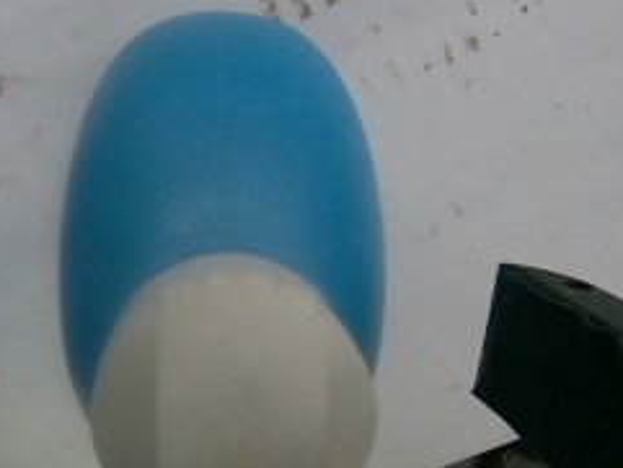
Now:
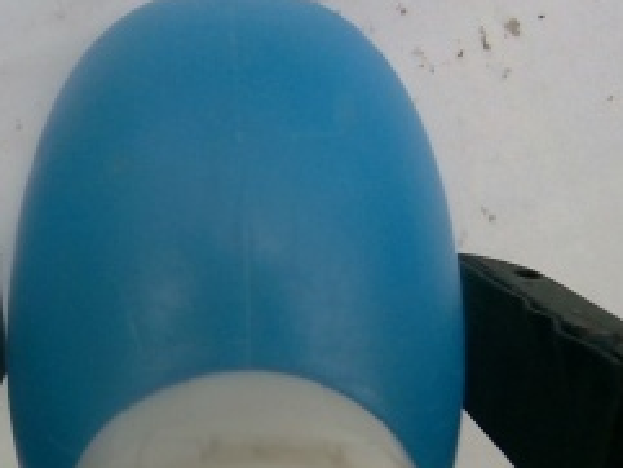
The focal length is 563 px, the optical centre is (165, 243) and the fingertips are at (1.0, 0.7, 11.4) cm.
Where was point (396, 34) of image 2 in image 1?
[371, 49]
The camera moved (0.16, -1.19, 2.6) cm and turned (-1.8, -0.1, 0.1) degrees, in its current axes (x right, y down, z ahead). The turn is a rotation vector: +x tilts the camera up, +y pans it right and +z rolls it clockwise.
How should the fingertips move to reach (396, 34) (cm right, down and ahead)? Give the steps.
In image 1: (371, 49)
Lens distortion: small
With the camera's turn undone = (371, 49) rotated by (1.8, 0.1, -0.1) degrees = (374, 28)
Disparity in x = 374 − 396 = -22 px
Pixels from centre = 374 − 165 = 209 px
Depth = (focal length × move right − pixels from centre × move ahead) ÷ disparity = (563 × 0.16 − 209 × 2.6) ÷ (-22) = (90.08 − 543.4) ÷ (-22) = -453.32 ÷ (-22) = 20.6 cm
Right of the camera = (x − centre x) × depth ÷ focal length = (396 − 165) × 20.6 ÷ 563 = 8.5 cm
Down from the camera = (y − centre y) × depth ÷ focal length = (34 − 243) × 20.6 ÷ 563 = -7.6 cm
Offset = (right, down, depth) − fingertips = (8.5, -7.6, 20.6) − (1.0, 0.7, 11.4) = (7.5, -8.3, 9.2) cm
Would the fingertips close on that exact spot? no
